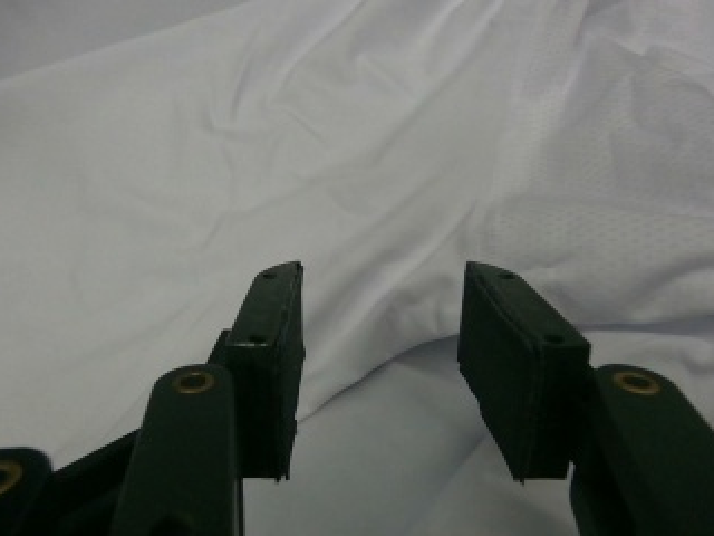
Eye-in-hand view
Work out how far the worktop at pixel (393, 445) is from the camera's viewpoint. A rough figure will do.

13cm.

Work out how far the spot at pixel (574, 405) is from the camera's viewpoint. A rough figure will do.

7cm.

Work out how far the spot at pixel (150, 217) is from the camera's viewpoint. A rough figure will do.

17cm.

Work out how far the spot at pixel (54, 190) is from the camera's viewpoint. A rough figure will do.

18cm.

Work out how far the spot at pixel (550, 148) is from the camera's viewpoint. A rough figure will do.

18cm.

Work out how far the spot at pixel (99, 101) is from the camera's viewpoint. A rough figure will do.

20cm.

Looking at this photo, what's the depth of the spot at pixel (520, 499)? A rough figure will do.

12cm.

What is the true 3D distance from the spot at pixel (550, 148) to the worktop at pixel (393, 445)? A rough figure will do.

12cm.

